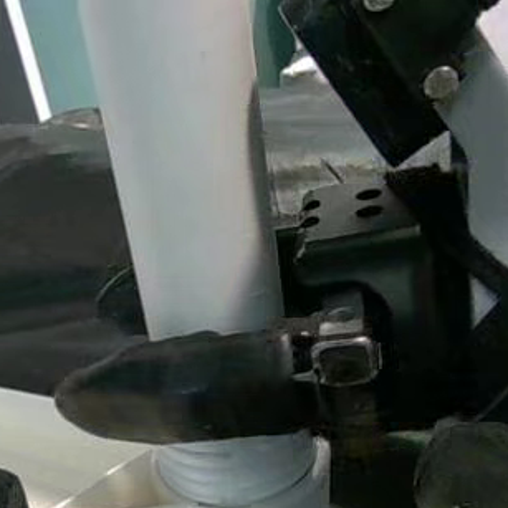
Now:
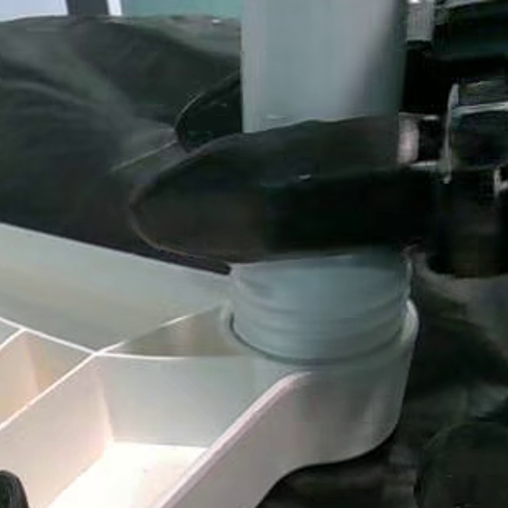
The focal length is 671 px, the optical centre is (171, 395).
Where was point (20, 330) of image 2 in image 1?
out of view
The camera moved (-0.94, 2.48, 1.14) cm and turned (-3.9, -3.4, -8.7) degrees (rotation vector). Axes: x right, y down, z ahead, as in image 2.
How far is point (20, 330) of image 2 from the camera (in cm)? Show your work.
In image 1: out of view, so can't triangulate
Estimated depth ≈ 19.9 cm
